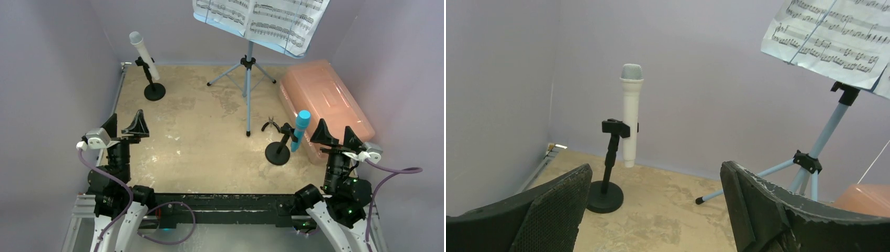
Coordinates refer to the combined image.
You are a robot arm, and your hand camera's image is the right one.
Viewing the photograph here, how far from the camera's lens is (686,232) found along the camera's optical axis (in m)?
0.572

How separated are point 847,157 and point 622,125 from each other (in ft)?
2.806

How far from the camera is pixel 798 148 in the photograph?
815 millimetres

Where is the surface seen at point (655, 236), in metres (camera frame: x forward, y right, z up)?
(0.538, -0.038, -0.258)

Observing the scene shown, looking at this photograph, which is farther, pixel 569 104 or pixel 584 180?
pixel 569 104

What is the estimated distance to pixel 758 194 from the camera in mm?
98

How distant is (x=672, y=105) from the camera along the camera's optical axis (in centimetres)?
73.5

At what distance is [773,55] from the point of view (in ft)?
1.437

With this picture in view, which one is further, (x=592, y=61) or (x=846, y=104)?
(x=592, y=61)

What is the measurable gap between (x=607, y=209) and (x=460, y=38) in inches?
16.96

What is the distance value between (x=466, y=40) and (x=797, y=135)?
2.946 ft

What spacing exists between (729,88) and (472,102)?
2.062 ft

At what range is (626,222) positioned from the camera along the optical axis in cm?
54.8

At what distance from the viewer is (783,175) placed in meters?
0.857

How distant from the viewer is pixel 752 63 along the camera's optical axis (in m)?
0.693

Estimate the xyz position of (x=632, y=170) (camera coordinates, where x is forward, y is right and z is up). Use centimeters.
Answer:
(74.5, -12.6, -13.9)

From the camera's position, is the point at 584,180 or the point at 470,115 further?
the point at 470,115
